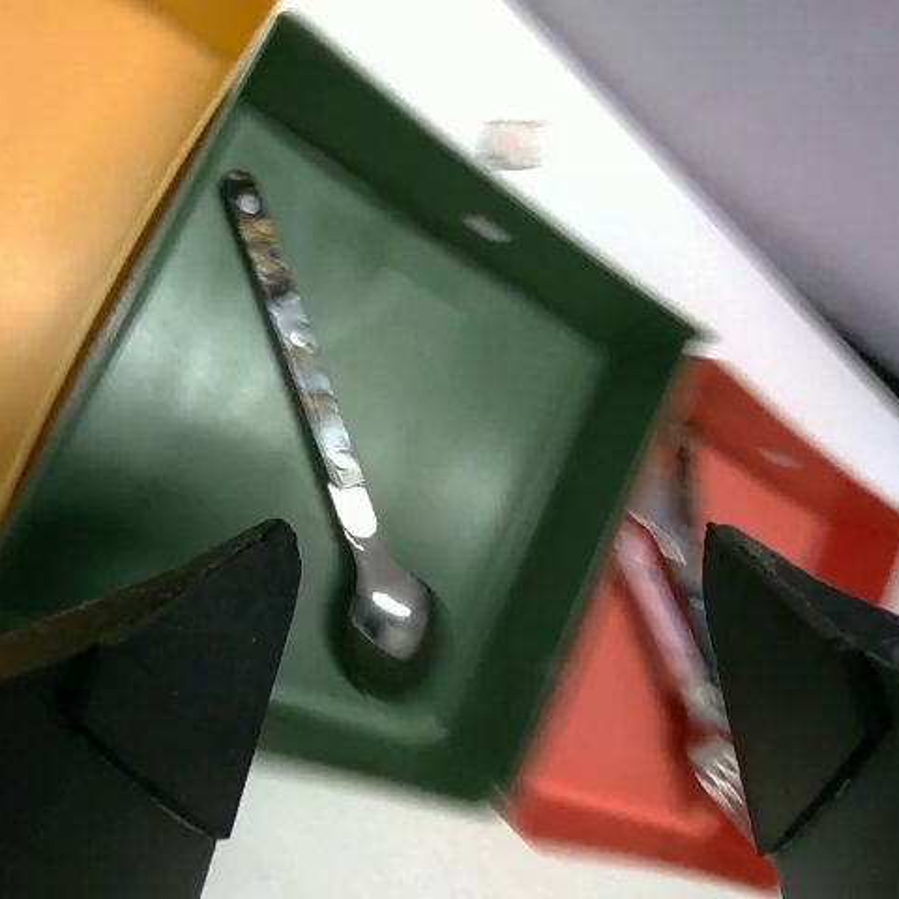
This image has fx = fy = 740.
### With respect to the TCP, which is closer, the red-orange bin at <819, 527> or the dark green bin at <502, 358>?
It would be the dark green bin.

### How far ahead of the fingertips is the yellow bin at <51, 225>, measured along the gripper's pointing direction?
11.5cm forward.

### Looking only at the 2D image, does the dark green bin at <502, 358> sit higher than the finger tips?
Yes.

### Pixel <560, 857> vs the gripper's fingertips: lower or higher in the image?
In the image, pixel <560, 857> appears lower than the gripper's fingertips.

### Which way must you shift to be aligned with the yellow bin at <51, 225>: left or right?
Left, judging by the image.

